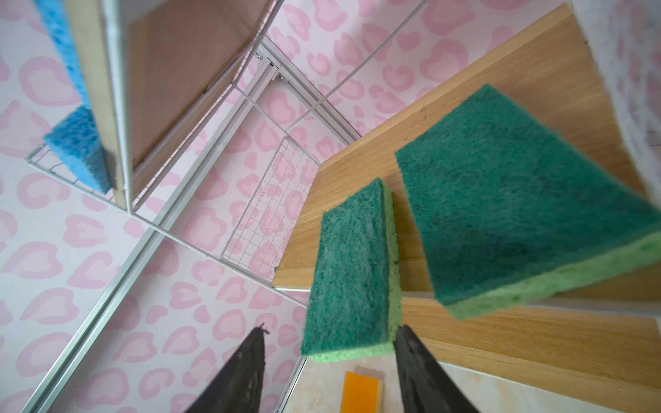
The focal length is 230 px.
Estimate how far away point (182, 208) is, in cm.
43.8
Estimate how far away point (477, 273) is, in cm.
9.3
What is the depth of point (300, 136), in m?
0.587
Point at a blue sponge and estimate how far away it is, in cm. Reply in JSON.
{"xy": [72, 139], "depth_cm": 10.5}
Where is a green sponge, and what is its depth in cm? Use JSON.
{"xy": [528, 225], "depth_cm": 8.8}
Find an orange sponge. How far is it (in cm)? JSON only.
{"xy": [361, 393], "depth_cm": 37.2}
